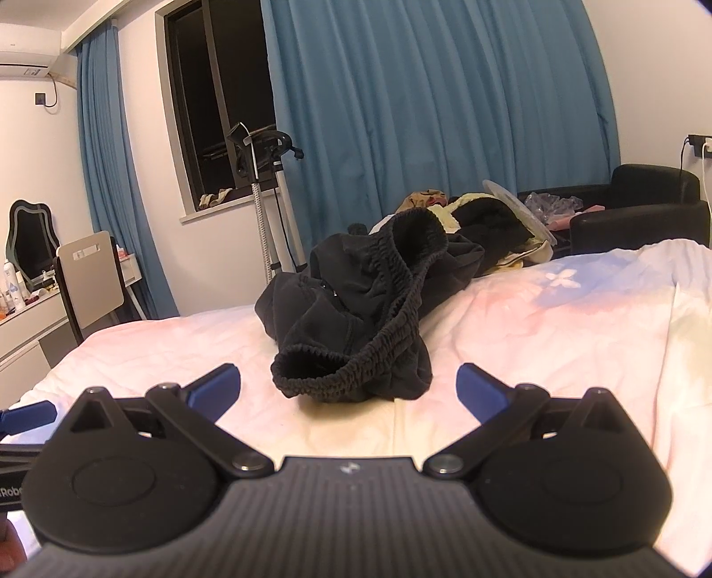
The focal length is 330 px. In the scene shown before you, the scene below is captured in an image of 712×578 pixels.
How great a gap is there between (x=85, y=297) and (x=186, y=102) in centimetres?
127.4

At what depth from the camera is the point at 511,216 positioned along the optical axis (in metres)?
1.065

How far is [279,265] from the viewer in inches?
56.90

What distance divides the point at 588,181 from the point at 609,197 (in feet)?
0.489

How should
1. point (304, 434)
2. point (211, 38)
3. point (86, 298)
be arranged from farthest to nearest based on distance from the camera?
1. point (211, 38)
2. point (86, 298)
3. point (304, 434)

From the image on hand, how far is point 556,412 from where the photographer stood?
7.3 centimetres

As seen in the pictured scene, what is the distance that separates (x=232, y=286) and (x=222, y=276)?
0.284 feet

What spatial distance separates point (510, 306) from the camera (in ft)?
1.438

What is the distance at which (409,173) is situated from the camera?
145.4 cm

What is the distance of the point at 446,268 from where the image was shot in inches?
19.66

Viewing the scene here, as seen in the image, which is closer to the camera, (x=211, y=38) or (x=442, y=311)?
(x=442, y=311)

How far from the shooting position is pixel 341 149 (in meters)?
1.440

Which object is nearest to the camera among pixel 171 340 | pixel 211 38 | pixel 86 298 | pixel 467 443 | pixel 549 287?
pixel 467 443

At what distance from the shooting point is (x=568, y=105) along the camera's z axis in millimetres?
1211

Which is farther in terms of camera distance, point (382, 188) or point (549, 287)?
point (382, 188)

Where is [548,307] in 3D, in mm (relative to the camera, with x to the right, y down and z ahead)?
(280, 27, 411)

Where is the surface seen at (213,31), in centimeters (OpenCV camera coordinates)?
(-80.1, -149.5, 137.6)

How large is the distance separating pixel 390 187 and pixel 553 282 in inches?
44.20

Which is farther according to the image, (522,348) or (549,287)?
(549,287)

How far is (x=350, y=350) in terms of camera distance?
1.170 ft

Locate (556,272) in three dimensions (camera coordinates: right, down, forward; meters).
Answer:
(0.349, -0.026, 0.489)

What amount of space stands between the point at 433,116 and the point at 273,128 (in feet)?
2.569

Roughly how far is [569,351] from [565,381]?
53 millimetres
